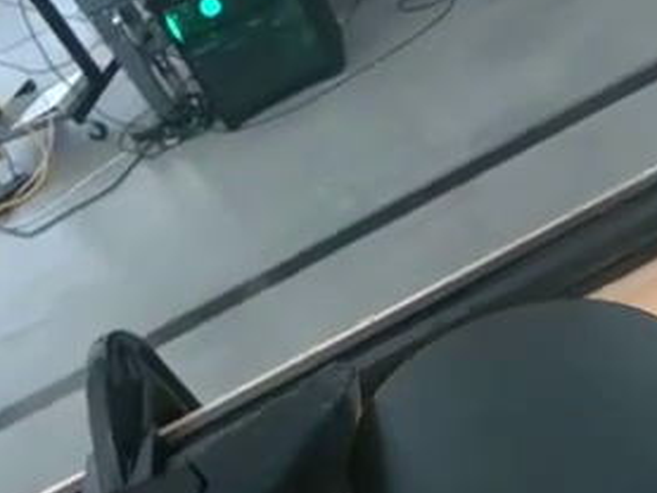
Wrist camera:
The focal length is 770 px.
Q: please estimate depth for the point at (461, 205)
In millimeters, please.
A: 1845 millimeters
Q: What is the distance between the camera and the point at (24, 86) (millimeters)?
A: 3833 millimeters
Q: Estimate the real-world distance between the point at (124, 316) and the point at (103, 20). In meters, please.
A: 1.234 meters
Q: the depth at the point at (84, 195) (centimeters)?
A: 295.0 centimeters
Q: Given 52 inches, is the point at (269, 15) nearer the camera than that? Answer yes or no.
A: No
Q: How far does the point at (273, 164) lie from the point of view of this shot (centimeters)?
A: 245.7 centimeters
